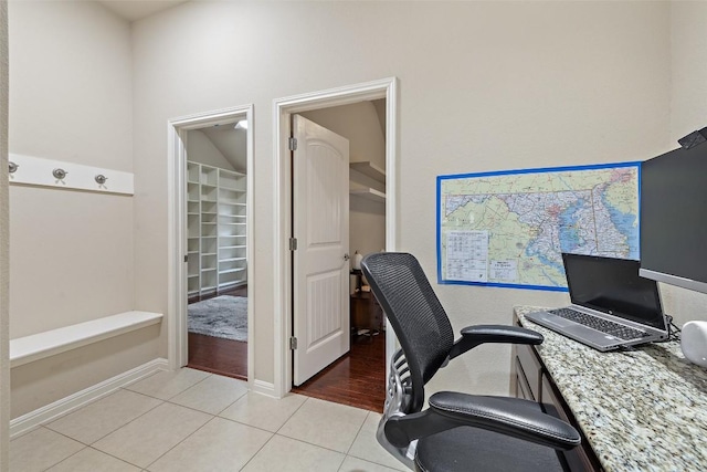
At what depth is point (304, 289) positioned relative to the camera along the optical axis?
2.37 meters

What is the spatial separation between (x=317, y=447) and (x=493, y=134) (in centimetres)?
204

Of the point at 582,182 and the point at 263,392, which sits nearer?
the point at 582,182

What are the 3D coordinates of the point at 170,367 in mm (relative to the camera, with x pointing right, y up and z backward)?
(-1596, -1148, -2594)

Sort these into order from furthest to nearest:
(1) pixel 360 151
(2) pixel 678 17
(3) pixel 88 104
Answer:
1. (1) pixel 360 151
2. (3) pixel 88 104
3. (2) pixel 678 17

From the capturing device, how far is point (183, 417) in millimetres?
1954

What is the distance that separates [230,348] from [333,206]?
6.13 ft

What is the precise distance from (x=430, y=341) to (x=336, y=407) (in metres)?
1.33

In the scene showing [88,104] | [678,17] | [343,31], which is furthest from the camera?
[88,104]

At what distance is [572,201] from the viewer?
157 centimetres

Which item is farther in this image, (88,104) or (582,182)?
(88,104)

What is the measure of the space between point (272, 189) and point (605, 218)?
2025mm

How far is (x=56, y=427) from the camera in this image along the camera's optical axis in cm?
187

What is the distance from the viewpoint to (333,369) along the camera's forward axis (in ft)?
8.64

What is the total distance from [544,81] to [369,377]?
237 centimetres

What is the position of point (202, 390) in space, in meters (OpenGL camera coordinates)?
(-1.16, -1.19, -2.28)

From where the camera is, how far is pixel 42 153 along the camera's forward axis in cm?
217

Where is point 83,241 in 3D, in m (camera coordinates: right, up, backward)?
(-2.20, -0.04, -2.42)

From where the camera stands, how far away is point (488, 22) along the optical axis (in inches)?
66.5

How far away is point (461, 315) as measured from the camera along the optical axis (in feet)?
5.86

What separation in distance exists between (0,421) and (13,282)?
6.97 feet

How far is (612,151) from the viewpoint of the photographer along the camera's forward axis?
4.93ft

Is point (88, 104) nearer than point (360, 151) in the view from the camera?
Yes
